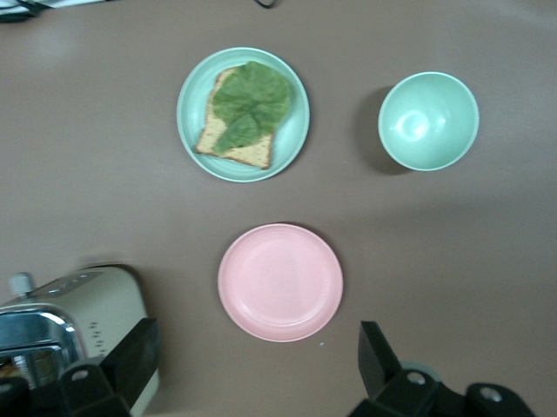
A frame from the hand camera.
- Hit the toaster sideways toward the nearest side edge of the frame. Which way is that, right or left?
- Left.
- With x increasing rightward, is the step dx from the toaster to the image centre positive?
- Yes.
